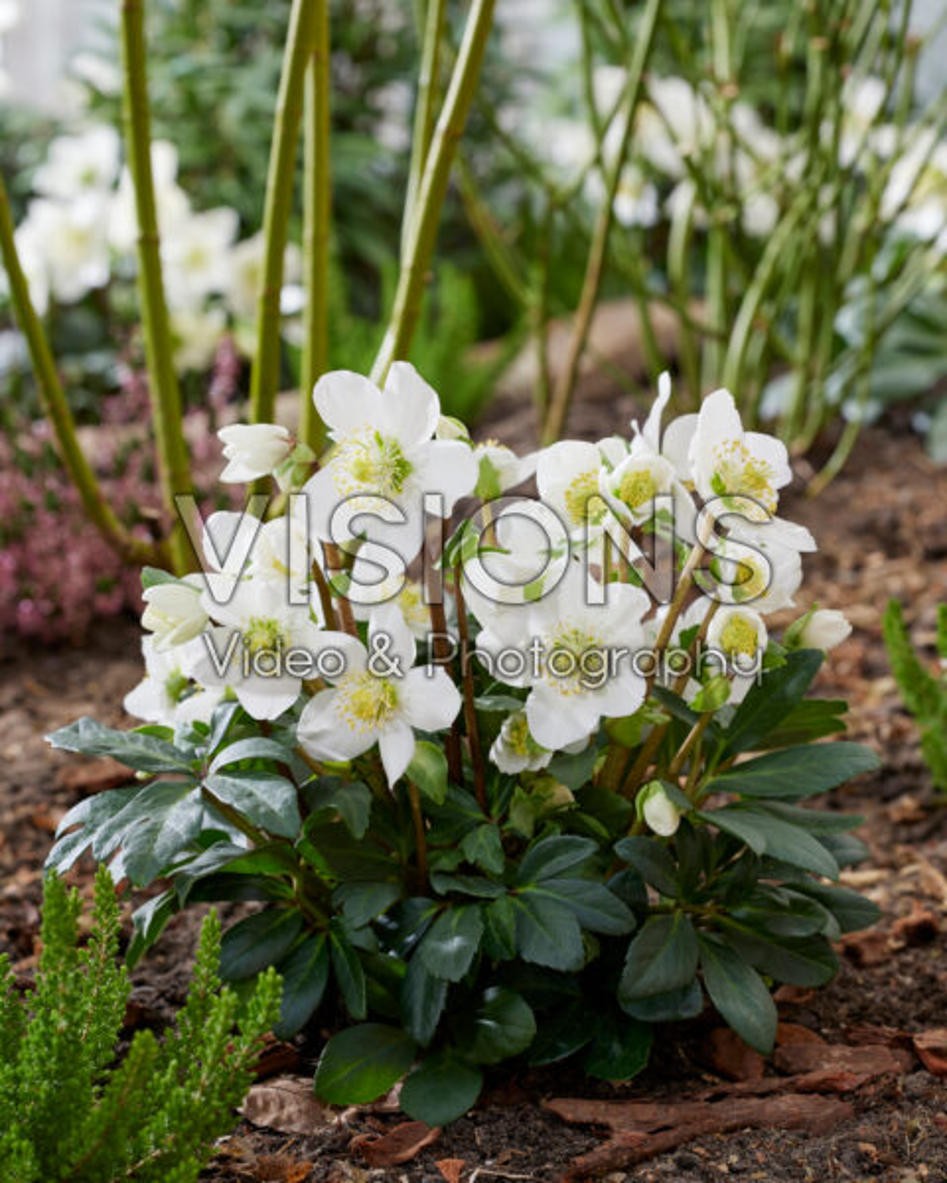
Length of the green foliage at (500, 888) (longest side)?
33.9 cm

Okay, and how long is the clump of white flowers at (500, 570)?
26.6 cm

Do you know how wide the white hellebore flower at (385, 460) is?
7.5 cm

